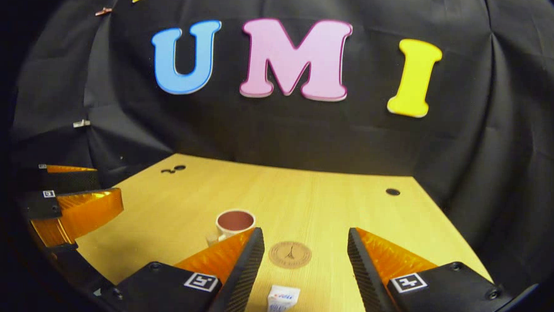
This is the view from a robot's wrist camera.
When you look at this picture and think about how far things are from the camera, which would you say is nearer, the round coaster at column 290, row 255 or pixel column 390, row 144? The round coaster at column 290, row 255
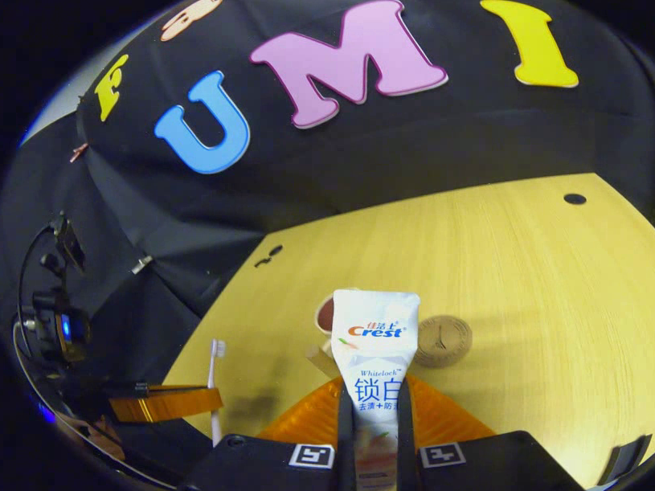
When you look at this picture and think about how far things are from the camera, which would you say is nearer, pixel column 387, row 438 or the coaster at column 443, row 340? Pixel column 387, row 438
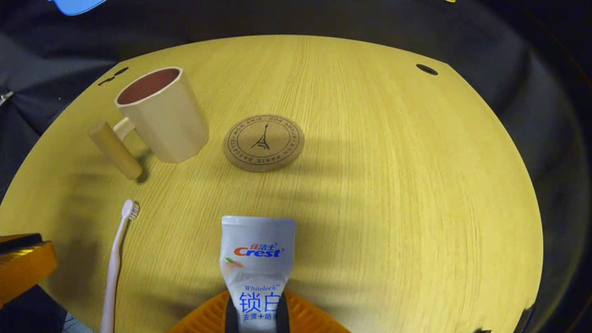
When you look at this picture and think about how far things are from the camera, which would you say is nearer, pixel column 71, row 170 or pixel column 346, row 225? Pixel column 346, row 225
